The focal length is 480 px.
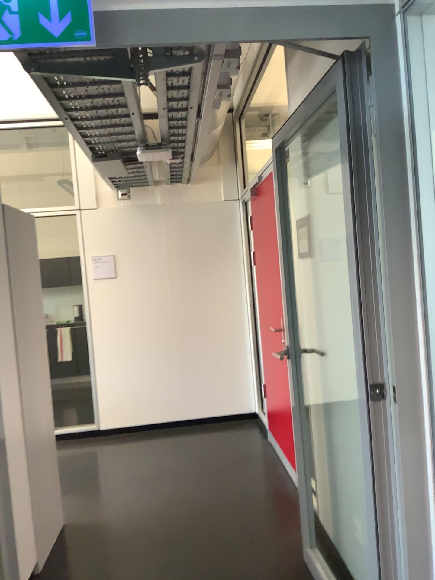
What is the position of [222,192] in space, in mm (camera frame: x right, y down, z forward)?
(35, -915, 4633)

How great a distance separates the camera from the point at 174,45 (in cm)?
133

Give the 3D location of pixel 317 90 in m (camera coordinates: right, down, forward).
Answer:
(0.34, -0.67, 1.65)

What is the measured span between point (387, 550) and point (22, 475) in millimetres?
1634

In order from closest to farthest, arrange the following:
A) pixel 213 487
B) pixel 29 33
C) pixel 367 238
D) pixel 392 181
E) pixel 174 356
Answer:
1. pixel 29 33
2. pixel 392 181
3. pixel 367 238
4. pixel 213 487
5. pixel 174 356

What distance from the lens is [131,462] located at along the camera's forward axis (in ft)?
12.7

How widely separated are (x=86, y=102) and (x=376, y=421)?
1.86 meters

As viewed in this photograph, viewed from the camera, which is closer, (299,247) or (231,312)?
(299,247)

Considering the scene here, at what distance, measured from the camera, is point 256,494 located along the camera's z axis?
3.13m

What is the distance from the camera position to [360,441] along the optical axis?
1.66 metres

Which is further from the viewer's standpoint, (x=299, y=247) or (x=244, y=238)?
(x=244, y=238)

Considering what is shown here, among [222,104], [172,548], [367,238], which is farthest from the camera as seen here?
[172,548]

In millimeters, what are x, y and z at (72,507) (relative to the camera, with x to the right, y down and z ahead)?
(-955, 1434, 3172)

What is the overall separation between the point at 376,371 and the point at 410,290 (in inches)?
11.1

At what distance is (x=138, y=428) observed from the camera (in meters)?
4.58

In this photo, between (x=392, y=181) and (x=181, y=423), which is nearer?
(x=392, y=181)

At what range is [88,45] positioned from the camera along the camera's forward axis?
50.9 inches

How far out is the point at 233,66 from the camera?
194cm

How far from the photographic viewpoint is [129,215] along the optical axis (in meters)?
4.56

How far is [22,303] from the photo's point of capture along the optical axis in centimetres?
251

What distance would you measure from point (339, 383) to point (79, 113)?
178 cm

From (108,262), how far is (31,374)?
2.07 m

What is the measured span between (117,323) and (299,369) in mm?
2586
